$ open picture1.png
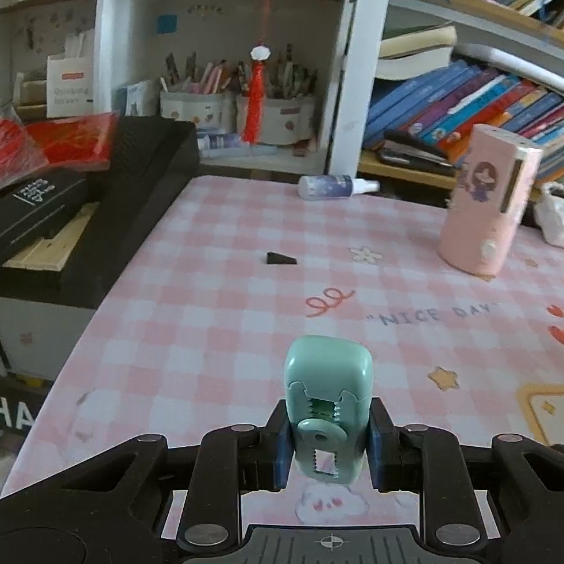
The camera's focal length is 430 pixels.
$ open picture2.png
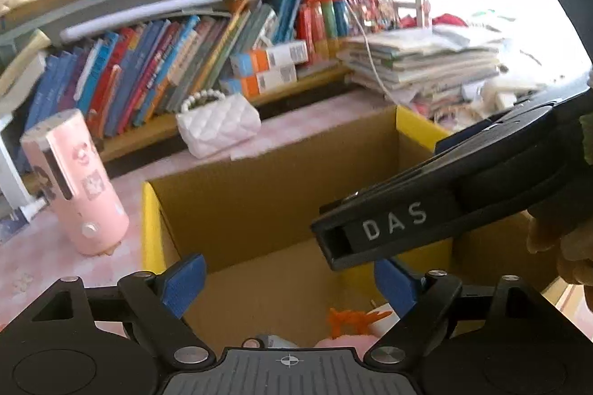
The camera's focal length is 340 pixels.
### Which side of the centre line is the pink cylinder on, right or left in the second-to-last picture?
right

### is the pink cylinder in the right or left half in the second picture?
left

